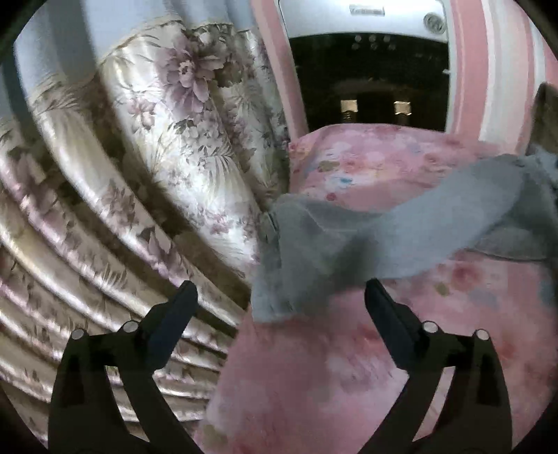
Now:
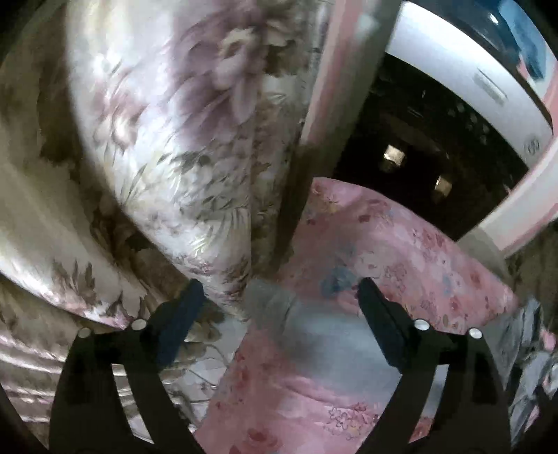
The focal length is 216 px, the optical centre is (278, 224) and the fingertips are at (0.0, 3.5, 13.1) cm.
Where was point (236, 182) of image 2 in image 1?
[215, 136]
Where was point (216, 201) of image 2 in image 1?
[206, 149]
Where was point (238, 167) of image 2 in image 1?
[212, 126]
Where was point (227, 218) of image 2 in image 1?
[218, 162]
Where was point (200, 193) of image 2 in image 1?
[194, 144]
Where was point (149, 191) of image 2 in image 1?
[166, 152]
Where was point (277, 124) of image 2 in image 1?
[245, 118]
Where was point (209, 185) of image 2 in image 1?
[198, 138]
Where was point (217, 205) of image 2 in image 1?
[207, 152]
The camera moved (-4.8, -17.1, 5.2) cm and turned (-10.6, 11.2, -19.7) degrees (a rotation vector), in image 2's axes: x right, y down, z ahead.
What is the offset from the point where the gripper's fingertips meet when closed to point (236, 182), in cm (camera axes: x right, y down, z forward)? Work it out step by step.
Same point in image 1: (215, 136)
Lens distortion: too large to triangulate
Depth ≈ 18.4 cm
Right of the camera = (x − centre x) × depth ÷ focal length = (236 − 278) × 18.4 ÷ 216 = -3.6 cm
Down from the camera = (y − centre y) × depth ÷ focal length = (182 − 224) × 18.4 ÷ 216 = -3.6 cm
From the fingertips = (right, down, depth) − fingertips = (-3.6, -3.6, 18.4) − (0.0, 3.5, 13.1) = (-3.6, -7.1, 5.3) cm
Is that point where the fingertips would close? no
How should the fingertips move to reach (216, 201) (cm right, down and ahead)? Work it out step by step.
Same point in image 1: (206, 149)
Lens distortion: too large to triangulate
Depth ≈ 18.2 cm
Right of the camera ≈ -5.4 cm
Down from the camera ≈ -2.0 cm
From the fingertips = (right, down, depth) − fingertips = (-5.4, -2.0, 18.2) − (0.0, 3.5, 13.1) = (-5.4, -5.5, 5.1) cm
Is that point where the fingertips would close? no
